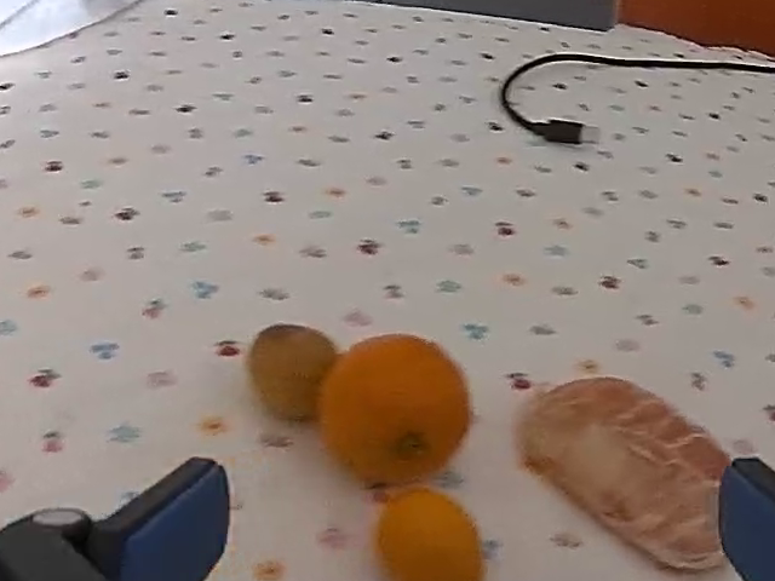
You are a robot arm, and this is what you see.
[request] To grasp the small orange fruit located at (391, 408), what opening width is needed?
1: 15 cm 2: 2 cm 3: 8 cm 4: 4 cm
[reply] 4
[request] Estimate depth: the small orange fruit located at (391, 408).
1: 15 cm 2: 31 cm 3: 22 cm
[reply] 3
